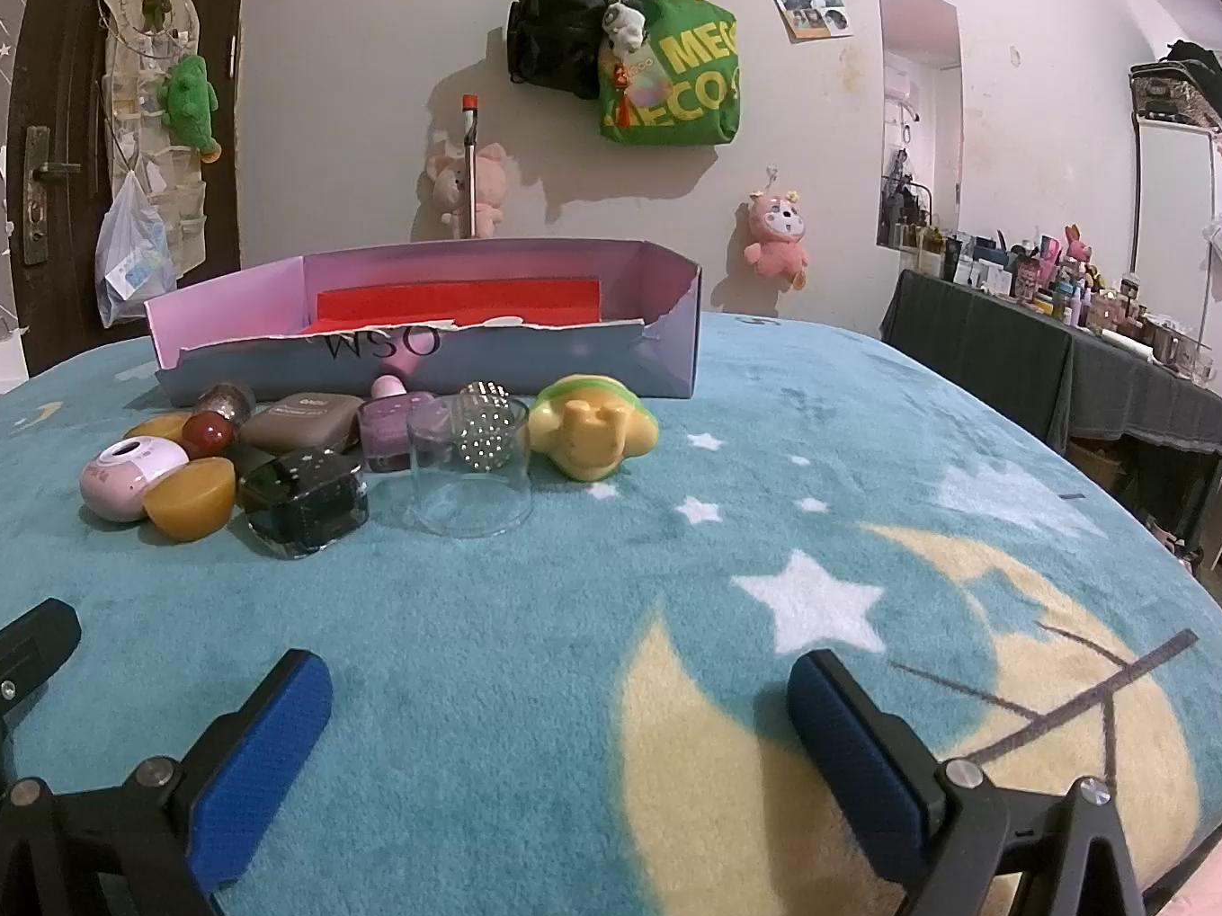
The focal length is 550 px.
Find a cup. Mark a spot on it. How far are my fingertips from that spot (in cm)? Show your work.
Where the fingertips would meet: at (563, 651), depth ≈ 12.9 cm
Cup: at (459, 490), depth ≈ 19.1 cm
Ahead = object depth - fingertip depth = 19.1 - 12.9 = 6.2 cm
Right of the fingertips ≈ -3.6 cm
Down from the fingertips ≈ -4.0 cm
Straight-line distance = √(ahead² + right² + down²) = √(6.2² + (-3.6)² + (-4.0)²) = 8.2 cm
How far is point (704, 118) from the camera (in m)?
0.97
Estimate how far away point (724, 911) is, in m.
0.07
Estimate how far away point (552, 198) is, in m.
1.20
